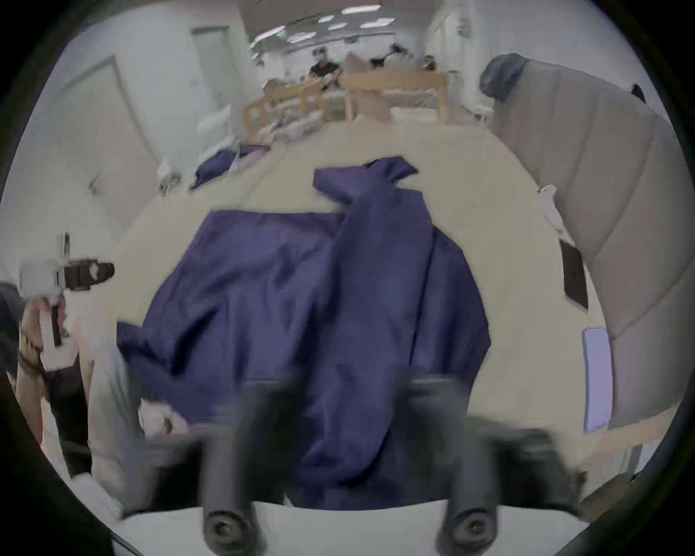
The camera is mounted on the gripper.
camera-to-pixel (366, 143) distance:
23.6 in
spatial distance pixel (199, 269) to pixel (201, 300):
3.6 in
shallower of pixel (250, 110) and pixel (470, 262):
pixel (470, 262)
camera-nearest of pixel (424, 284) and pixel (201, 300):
pixel (424, 284)
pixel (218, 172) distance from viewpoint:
25.4 in
